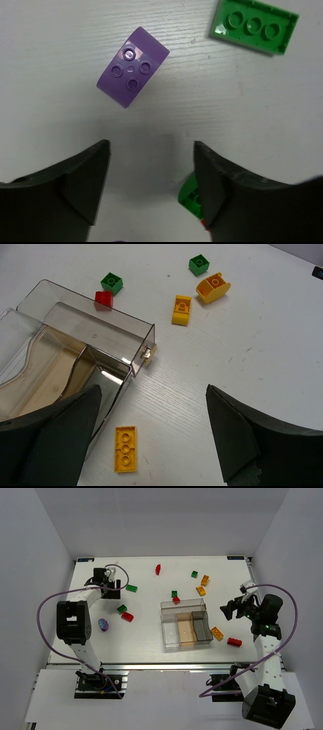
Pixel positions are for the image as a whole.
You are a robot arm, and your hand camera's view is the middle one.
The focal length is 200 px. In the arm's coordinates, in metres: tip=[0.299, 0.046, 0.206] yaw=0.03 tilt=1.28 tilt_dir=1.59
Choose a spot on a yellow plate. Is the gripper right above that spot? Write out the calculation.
Yellow plate: at (125, 448)
Where the gripper would land: (153, 422)
Gap right in the picture ≈ -0.042 m
Gap up in the picture ≈ -0.041 m
Picture right, in the arm's axes = (cos(yaw), sin(yaw)) = (cos(0.03), sin(0.03)) = (1.000, 0.030)
Picture up, in the arm's axes = (-sin(yaw), cos(yaw)) = (-0.030, 1.000)
Move = gap right × picture right + gap up × picture up = -0.042 × (1.000, 0.030) + (-0.041) × (-0.030, 1.000) = (-0.041, -0.042) m
Goal = tip + move = (0.299, 0.046) + (-0.041, -0.042) = (0.258, 0.004) m
Length of the move = √((-0.041)² + (-0.042)²) = 0.059 m
Lined up (within 0.02 m)? 0.059 ≥ 0.02, so no
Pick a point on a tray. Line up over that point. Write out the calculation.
Tray: at (131, 319)
Where the gripper would land: (153, 422)
Gap right in the picture ≈ -0.042 m
Gap up in the picture ≈ 0.162 m
Picture right, in the arm's axes = (cos(yaw), sin(yaw)) = (cos(0.03), sin(0.03)) = (1.000, 0.030)
Picture up, in the arm's axes = (-sin(yaw), cos(yaw)) = (-0.030, 1.000)
Move = gap right × picture right + gap up × picture up = -0.042 × (1.000, 0.030) + 0.162 × (-0.030, 1.000) = (-0.047, 0.161) m
Goal = tip + move = (0.299, 0.046) + (-0.047, 0.161) = (0.252, 0.207) m
Length of the move = √((-0.047)² + 0.161²) = 0.168 m
Lined up before moving (within 0.02 m)? 0.168 ≥ 0.02, so no
